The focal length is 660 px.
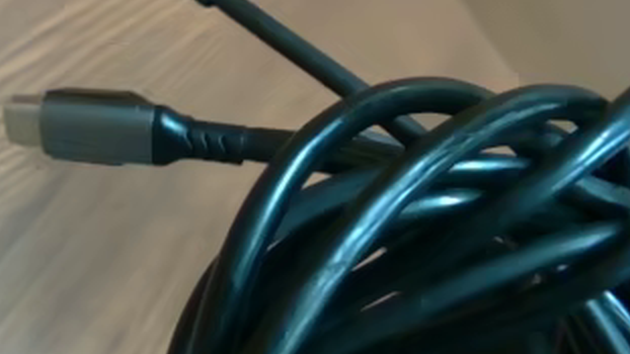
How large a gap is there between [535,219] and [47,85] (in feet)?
1.137

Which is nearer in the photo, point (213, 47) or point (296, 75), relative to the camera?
point (213, 47)

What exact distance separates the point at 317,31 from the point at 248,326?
51.6 centimetres

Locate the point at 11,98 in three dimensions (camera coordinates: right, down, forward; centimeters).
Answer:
(-17.5, -4.6, 36.0)

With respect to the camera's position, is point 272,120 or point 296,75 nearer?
point 272,120

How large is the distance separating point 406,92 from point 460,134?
16 mm

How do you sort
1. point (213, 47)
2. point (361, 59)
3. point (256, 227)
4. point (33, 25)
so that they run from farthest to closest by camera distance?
point (361, 59) → point (213, 47) → point (33, 25) → point (256, 227)

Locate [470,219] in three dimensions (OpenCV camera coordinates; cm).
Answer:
(2.1, 0.6, 9.4)

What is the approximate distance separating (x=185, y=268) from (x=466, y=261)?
13.10 inches

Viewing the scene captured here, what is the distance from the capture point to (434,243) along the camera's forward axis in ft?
0.314

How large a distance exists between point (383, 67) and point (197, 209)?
0.275 m

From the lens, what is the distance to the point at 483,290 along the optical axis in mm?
95

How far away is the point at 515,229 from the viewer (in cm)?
9.7

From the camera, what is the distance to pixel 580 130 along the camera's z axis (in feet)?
0.327

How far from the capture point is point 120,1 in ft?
1.449

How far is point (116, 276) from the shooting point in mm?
373

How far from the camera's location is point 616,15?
0.737m

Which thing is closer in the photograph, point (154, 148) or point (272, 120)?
point (154, 148)

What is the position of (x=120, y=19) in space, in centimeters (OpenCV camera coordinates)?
(-13.2, -10.7, 43.6)

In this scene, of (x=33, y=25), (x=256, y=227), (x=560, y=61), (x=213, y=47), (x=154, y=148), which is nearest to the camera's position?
(x=256, y=227)

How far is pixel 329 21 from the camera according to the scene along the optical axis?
0.600 metres

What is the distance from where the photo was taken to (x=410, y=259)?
9.6 cm
